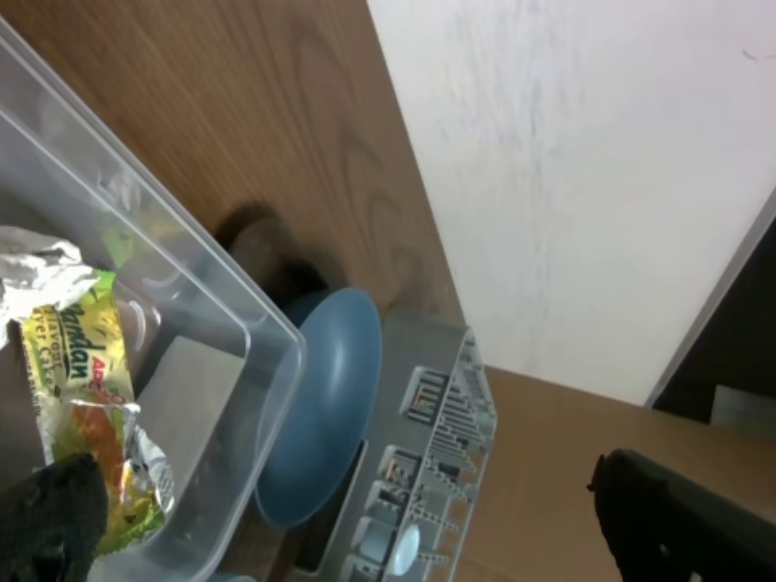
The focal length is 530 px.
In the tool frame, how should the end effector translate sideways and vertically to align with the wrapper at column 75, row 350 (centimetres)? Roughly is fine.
12 centimeters left, 6 centimeters down
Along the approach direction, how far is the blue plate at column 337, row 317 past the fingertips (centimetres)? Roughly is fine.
35 centimeters
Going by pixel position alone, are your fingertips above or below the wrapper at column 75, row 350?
below
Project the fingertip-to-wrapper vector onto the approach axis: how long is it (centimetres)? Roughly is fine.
13 centimeters
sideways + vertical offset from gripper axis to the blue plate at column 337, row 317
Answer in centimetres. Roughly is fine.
1 centimeter left and 16 centimeters down
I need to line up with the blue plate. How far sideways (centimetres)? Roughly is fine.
1 centimeter left
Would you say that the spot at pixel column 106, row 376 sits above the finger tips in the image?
yes
